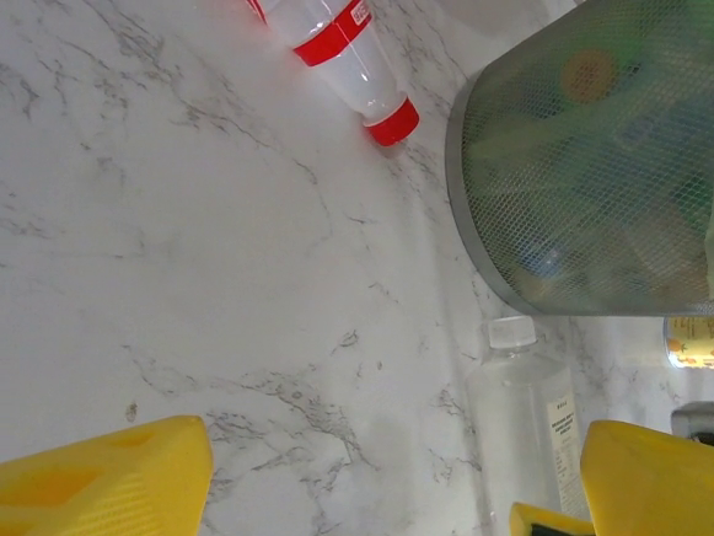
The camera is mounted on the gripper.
**Question:** How much further along its pointing direction must the tool tip go to reach the level of the long bottle at 520,390?
**Answer:** 172 mm

**Question:** Is the gripper going to be short of the white label at 563,433 even after moving 100 mm in the direction it points? Yes or no?
**Answer:** yes

**Question:** Does the white label at 563,433 appear on the right-hand side relative to the gripper? Yes or no?
**Answer:** yes

**Question:** To get my fingers lined up with the long bottle at 520,390, which way and how far do I move sideways?
**Answer:** 79 mm right

